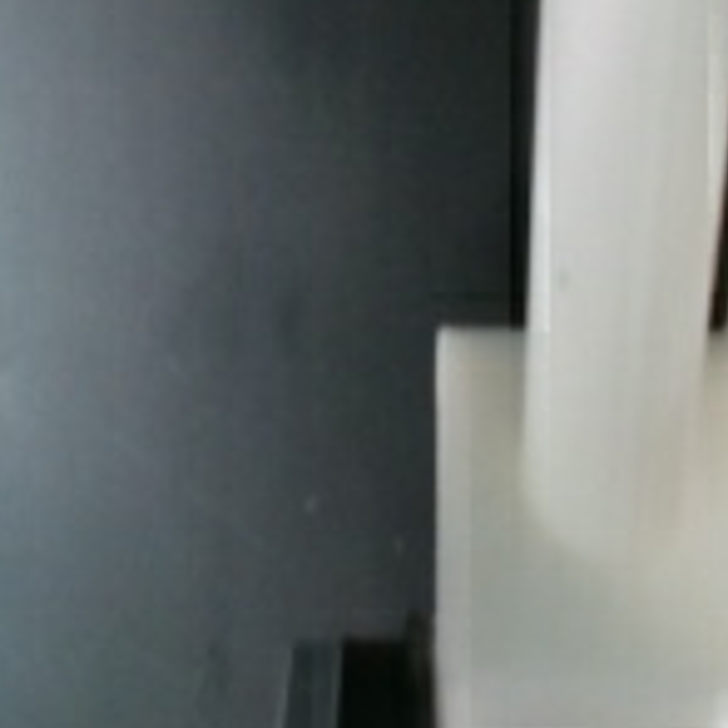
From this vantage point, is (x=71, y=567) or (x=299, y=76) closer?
(x=299, y=76)

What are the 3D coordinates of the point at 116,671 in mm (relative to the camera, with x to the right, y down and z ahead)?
(-38, 26, 124)

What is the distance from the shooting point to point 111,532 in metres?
0.116

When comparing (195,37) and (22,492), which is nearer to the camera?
(195,37)

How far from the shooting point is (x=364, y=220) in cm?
9.4

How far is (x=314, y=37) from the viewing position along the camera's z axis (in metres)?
0.088

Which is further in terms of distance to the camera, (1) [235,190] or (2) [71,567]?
(2) [71,567]

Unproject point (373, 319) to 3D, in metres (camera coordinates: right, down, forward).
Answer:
(0.001, -0.003, 0.098)

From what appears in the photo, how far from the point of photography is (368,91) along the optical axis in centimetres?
8.9

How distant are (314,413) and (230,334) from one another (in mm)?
12

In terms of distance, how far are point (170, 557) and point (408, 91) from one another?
0.054 meters

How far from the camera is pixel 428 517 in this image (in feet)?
0.348

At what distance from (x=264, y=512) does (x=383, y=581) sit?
0.69 inches

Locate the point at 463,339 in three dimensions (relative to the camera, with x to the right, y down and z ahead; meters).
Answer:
(0.012, -0.002, 0.093)

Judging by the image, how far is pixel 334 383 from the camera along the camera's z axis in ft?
0.334

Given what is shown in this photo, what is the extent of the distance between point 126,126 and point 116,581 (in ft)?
0.138

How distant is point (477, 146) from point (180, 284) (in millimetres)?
39

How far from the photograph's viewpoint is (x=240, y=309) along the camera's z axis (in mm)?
101

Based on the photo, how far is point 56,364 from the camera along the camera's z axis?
0.108 m

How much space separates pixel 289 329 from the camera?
0.330 feet
